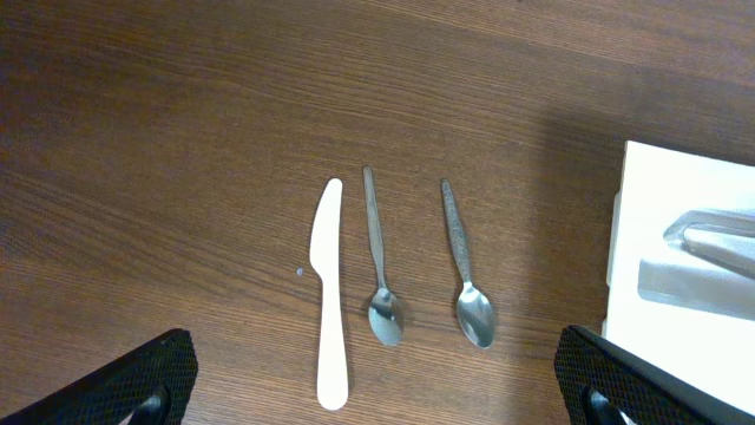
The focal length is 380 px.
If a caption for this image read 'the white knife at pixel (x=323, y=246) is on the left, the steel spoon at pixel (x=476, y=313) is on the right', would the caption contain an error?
no
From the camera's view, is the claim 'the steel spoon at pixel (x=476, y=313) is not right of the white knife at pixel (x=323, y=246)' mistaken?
yes
